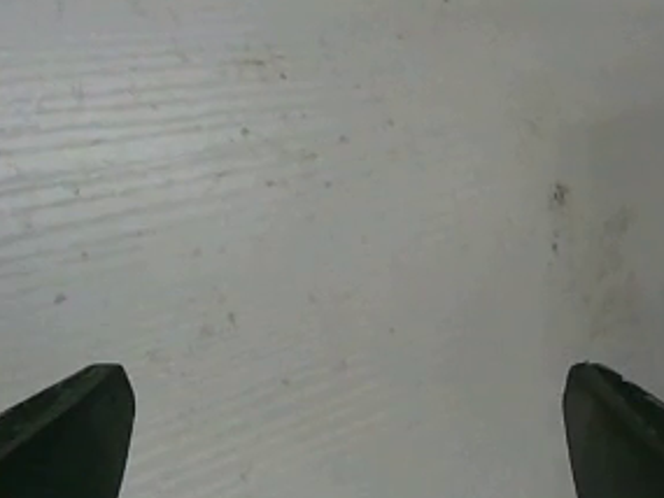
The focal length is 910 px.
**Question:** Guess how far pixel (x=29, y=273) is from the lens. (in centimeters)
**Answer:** 21.3

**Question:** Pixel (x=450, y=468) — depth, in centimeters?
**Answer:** 26.8

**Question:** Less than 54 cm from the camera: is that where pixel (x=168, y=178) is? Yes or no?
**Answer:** yes

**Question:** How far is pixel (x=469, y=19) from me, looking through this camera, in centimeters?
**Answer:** 29.8

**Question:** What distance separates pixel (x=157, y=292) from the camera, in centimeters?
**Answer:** 22.8

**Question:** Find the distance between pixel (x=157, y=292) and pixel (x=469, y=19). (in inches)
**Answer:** 5.6

